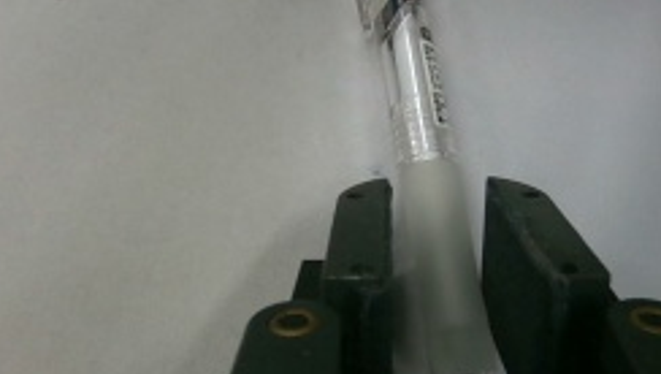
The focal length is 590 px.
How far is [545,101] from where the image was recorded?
0.125 metres

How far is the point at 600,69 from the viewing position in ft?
0.420

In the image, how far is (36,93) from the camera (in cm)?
12.9

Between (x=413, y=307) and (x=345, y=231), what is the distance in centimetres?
3.4

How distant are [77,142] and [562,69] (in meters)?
0.105

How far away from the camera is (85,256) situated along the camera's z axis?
4.53 inches

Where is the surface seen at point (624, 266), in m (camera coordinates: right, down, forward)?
(0.058, 0.016, 0.110)

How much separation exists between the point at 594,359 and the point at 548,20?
0.091 meters

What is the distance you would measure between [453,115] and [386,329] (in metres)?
0.066

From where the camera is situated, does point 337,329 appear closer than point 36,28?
Yes

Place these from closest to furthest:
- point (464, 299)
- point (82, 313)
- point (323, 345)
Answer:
point (323, 345)
point (464, 299)
point (82, 313)

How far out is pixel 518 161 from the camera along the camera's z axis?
0.393 ft

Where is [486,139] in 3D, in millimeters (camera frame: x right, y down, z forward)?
(33, -10, 122)

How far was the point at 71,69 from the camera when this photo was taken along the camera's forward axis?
0.432ft

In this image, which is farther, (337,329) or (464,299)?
(464,299)

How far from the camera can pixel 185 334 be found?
0.108m

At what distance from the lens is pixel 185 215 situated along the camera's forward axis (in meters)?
0.117

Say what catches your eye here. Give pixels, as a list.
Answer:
- clear pen (413, 90)
